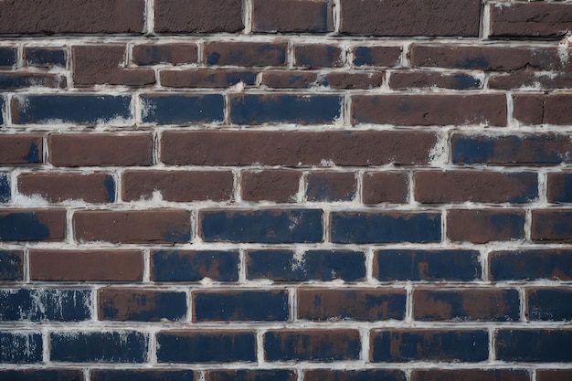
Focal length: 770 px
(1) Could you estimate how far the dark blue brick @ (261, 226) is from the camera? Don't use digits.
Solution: One hundred thirty-four centimetres.
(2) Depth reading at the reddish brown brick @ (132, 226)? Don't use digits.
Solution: One hundred thirty-four centimetres.
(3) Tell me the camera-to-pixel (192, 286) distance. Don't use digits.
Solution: One hundred thirty-five centimetres.
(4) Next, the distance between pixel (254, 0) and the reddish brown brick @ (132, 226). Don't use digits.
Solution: Forty-five centimetres.
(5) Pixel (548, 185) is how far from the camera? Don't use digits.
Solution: One hundred thirty-four centimetres.
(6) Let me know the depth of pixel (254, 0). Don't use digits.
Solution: One hundred thirty-three centimetres.
